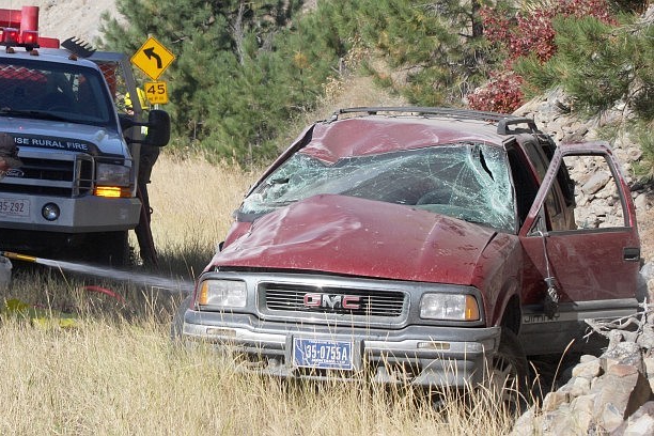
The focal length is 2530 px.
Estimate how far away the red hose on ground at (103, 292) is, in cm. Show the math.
Endpoints: (84, 286), (125, 302)
Actual span ~ 34.2 cm
Span in the image = sqrt((125 - 84)**2 + (302 - 286)**2) = 44 px
Distance = focal length * actual span / span in the image = 2530 * 34.2 / 44 = 1966.5 cm
